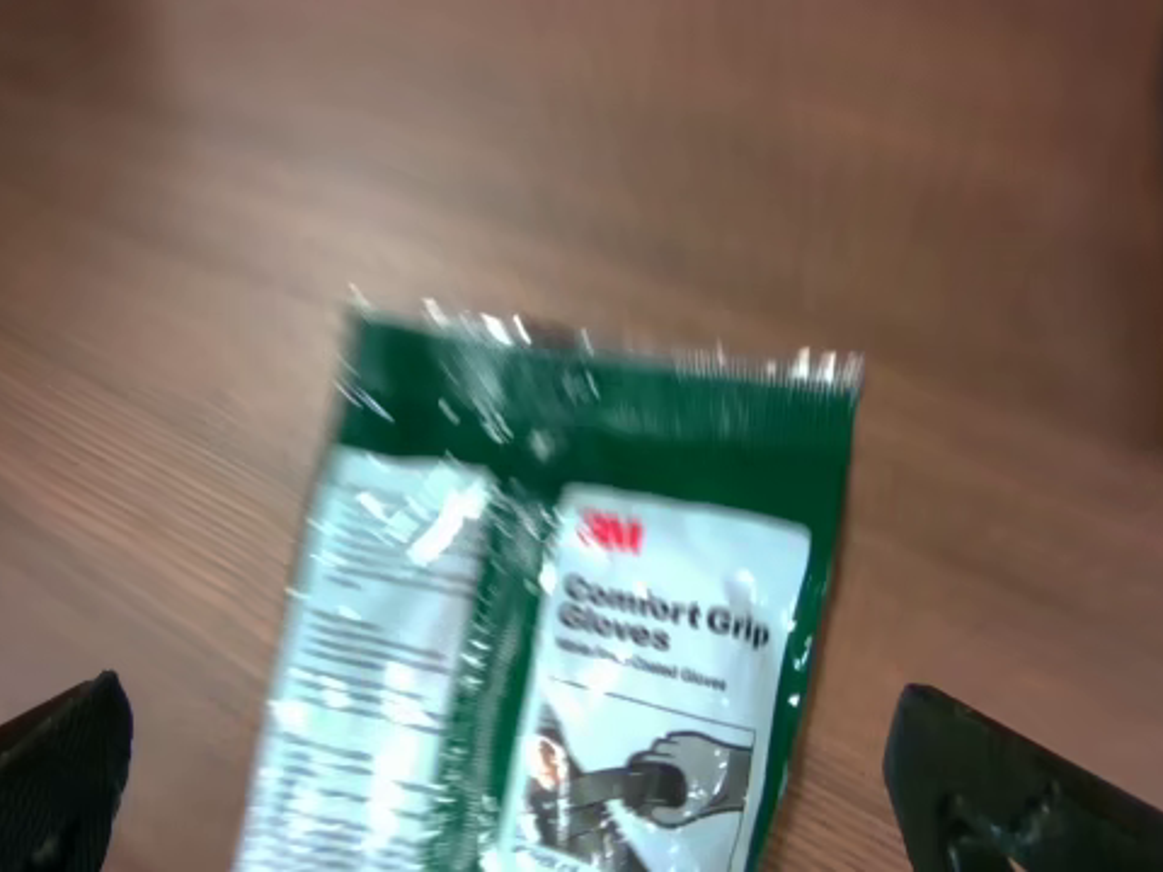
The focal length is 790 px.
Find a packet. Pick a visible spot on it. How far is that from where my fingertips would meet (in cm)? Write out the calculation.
Where the fingertips would meet: at (506, 721), depth ≈ 9.5 cm
Packet: at (568, 560), depth ≈ 19.6 cm
Ahead = object depth − fingertip depth = 19.6 − 9.5 = 10.1 cm
Right of the fingertips ≈ 1.5 cm
Down from the fingertips ≈ -0.3 cm
Distance = √(ahead² + right² + down²) = √(10.1² + 1.5² + (-0.3)²) = 10.2 cm
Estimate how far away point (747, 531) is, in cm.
18.9
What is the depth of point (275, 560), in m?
0.237
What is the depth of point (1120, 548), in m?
0.177
